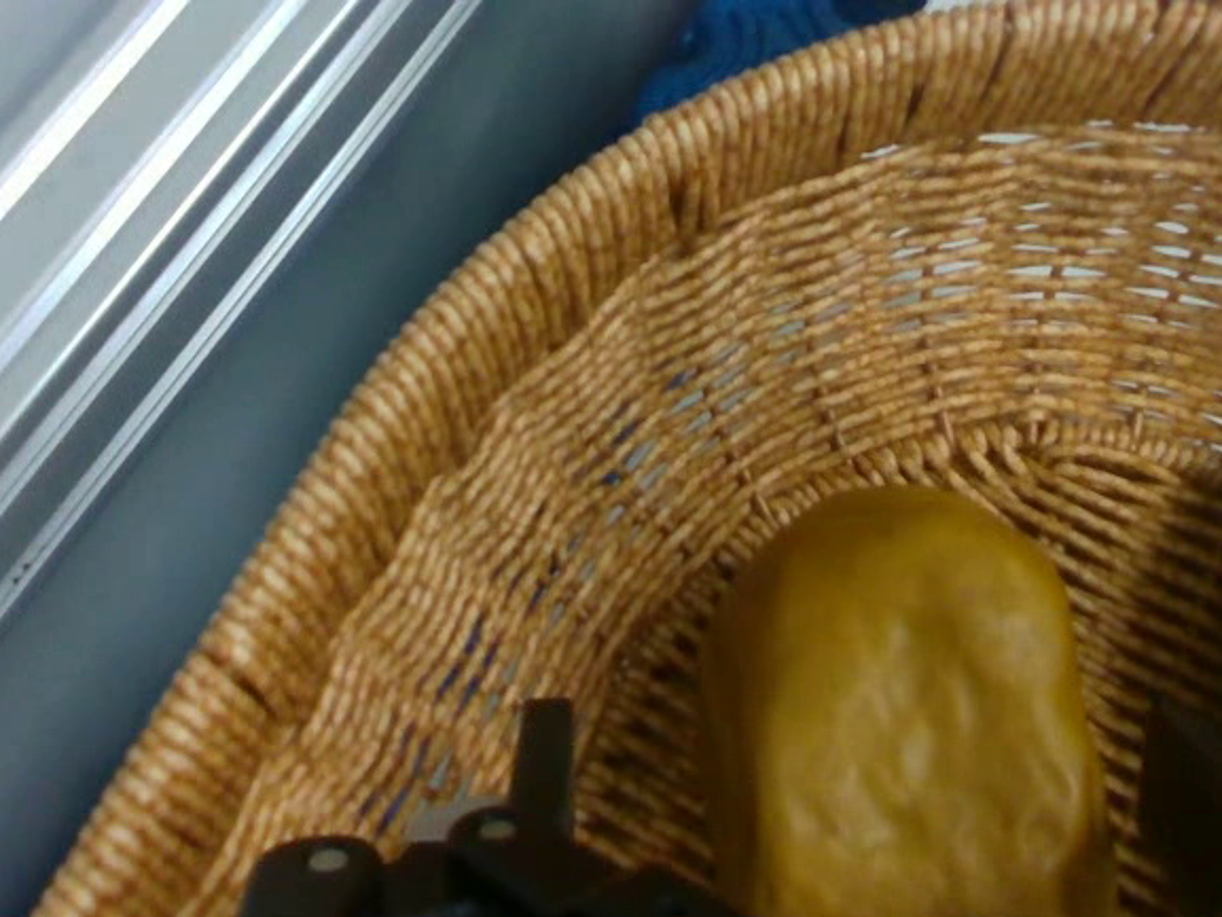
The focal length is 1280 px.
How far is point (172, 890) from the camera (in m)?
0.163
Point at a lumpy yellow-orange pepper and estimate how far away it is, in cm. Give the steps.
Pixel: (903, 731)
Edge pixels: (702, 720), (1087, 708)
Apparent span = √((1087 - 702)² + (720 - 708)²) = 385 px
True span ≈ 5.5 cm
Distance = focal length × true span / apparent span = 1280 × 5.5 / 385 = 18.3 cm
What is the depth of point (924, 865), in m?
0.172
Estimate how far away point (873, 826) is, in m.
0.174
